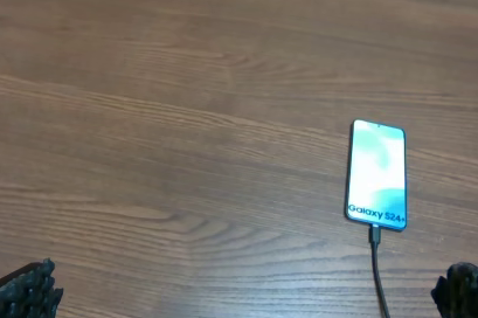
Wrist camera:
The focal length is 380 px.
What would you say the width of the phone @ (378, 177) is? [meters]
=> Just about 0.078 meters.
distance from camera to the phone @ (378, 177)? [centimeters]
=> 49.6 centimeters.
